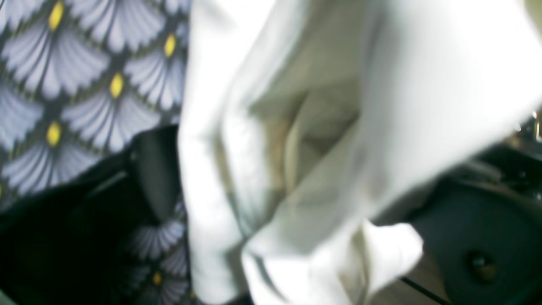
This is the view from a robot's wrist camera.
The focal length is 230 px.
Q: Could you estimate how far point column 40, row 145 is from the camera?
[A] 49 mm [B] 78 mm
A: B
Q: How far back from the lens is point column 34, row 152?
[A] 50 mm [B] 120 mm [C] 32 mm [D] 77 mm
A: D
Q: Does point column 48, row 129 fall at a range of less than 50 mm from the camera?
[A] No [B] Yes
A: A
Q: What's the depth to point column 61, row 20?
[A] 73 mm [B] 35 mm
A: A
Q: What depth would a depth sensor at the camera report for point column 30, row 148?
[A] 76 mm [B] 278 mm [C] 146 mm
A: A
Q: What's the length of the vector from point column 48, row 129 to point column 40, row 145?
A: 6 mm
